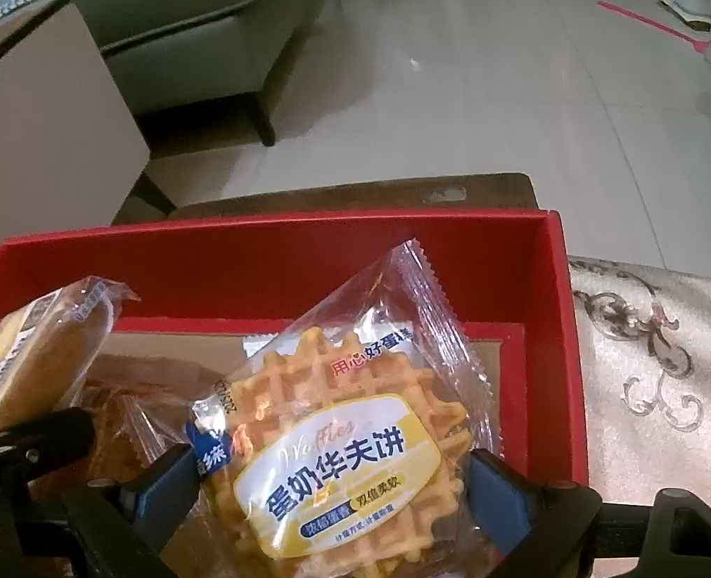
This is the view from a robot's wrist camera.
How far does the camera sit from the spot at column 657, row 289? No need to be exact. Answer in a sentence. From where the picture was taken, the spot at column 657, row 289 is about 9 inches away.
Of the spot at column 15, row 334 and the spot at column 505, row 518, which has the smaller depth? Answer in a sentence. Depth-wise, of the spot at column 15, row 334 and the spot at column 505, row 518, the nearer is the spot at column 505, row 518.
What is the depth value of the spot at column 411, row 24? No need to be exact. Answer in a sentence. The scene depth at the spot at column 411, row 24 is 45 inches.
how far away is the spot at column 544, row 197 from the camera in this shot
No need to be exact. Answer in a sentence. The camera sees the spot at column 544, row 197 at a depth of 27 inches.
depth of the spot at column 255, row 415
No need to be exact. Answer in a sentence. Along the camera's viewing axis, the spot at column 255, row 415 is 5 inches out.
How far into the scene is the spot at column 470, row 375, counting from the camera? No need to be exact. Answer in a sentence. The spot at column 470, row 375 sits 6 inches from the camera.
